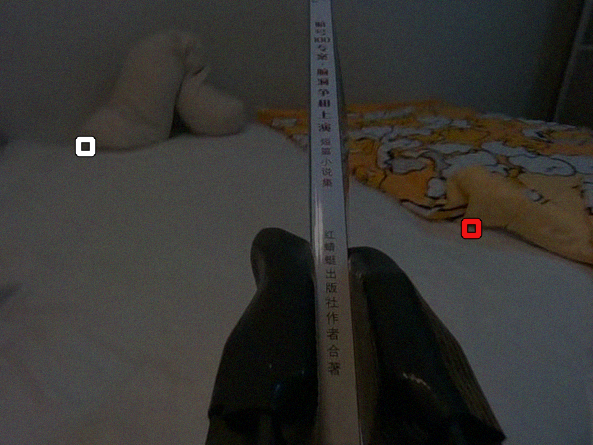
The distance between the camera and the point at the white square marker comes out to 106 centimetres.
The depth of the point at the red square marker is 57 centimetres.
